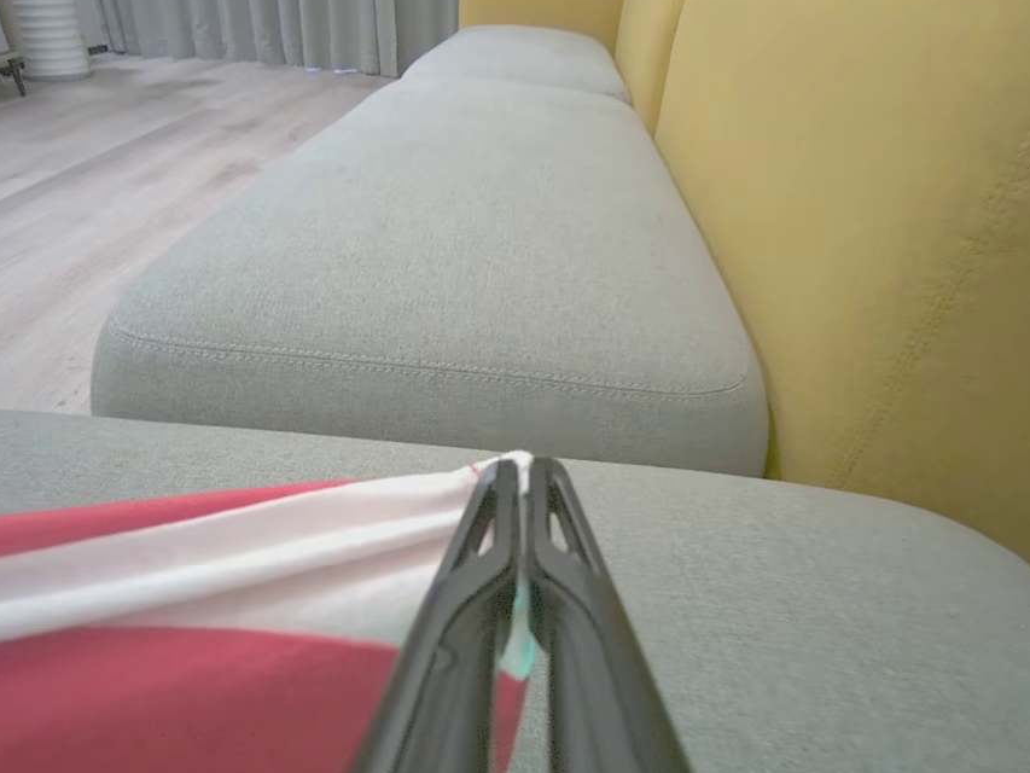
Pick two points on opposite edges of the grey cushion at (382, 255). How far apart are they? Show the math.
Real span ~ 50.6 cm
Endpoints: (185, 238), (724, 287)
Span in the image = sqrt((724 - 185)**2 + (287 - 238)**2) = 541 px
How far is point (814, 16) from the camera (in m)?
0.54
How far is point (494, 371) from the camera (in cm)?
45.0
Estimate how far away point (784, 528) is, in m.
0.30
